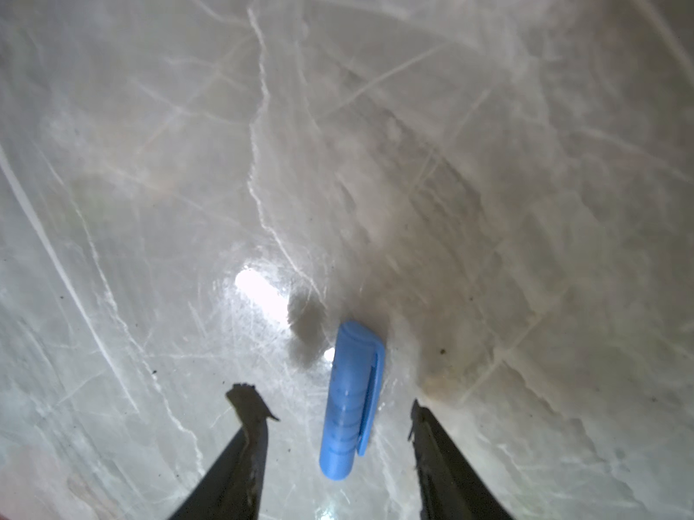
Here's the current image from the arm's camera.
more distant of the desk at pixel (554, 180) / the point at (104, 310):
point at (104, 310)
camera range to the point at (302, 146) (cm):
9
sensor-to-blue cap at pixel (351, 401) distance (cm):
10
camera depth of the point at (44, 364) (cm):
13
